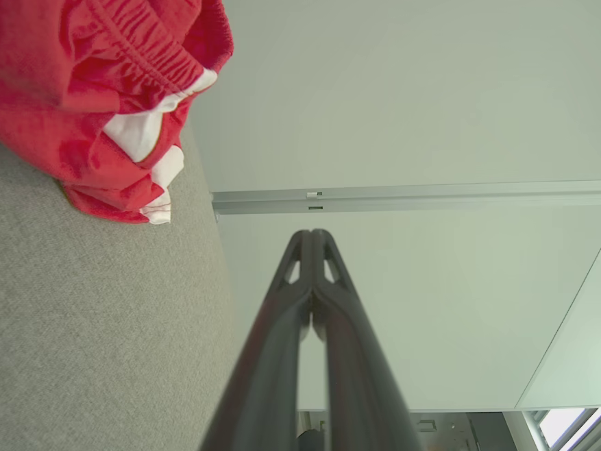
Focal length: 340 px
Which of these two is further from the camera: the surface at (64,377), the surface at (31,64)? Answer in JSON. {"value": "surface at (64,377)"}
The surface at (401,22) is how far from the surface at (21,323) (mm)? Answer in JSON. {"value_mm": 589}
Quick one: depth of the surface at (194,199) (mm)? Answer in JSON. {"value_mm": 345}
what is distance of the surface at (401,22) to the camera
Answer in mm. Answer in JSON. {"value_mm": 515}
Does the camera see the surface at (181,360) at a greater distance than the surface at (21,323)? Answer in JSON. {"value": true}
